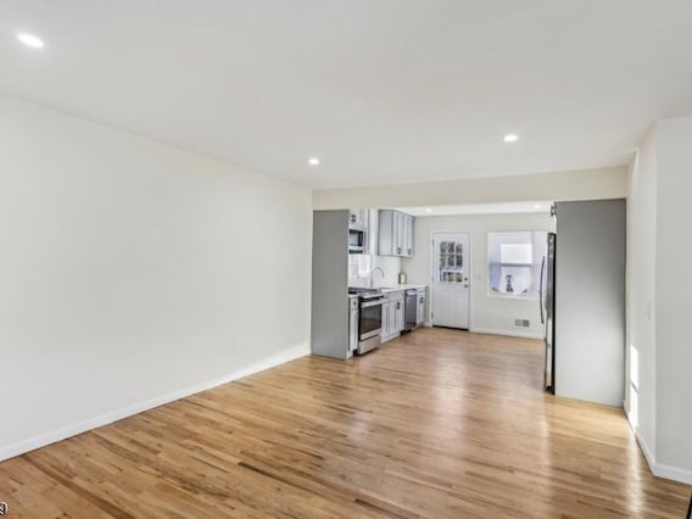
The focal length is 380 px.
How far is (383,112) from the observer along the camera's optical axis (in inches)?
108

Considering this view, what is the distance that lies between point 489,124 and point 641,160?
57.3 inches

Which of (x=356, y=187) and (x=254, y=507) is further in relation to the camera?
(x=356, y=187)

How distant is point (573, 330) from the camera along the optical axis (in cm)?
420

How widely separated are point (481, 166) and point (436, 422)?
2.65 m

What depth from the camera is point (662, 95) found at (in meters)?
2.39

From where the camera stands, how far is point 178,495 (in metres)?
2.26

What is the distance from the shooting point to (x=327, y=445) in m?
2.93

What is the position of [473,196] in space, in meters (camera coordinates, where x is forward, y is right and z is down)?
(4.73, 1.54, -0.76)

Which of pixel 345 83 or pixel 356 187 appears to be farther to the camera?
pixel 356 187

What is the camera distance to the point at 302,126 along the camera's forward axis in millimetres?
3022

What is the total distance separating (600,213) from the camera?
411 cm

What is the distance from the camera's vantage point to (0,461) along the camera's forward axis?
2504 mm

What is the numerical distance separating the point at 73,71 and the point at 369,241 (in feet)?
17.1

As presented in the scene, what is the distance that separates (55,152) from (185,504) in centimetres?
261

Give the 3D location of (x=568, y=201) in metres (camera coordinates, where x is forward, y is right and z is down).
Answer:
(4.25, 2.40, -0.63)

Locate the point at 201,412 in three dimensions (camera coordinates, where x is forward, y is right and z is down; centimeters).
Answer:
(347, -133, 140)

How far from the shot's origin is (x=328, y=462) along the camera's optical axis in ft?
8.81

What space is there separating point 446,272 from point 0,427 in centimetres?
757

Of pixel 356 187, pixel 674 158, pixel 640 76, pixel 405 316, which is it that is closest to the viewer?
pixel 640 76

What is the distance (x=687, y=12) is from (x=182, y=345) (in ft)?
13.7

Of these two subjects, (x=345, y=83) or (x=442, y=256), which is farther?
(x=442, y=256)

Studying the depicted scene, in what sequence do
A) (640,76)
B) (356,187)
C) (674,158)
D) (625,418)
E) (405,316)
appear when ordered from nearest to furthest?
(640,76) < (674,158) < (625,418) < (356,187) < (405,316)
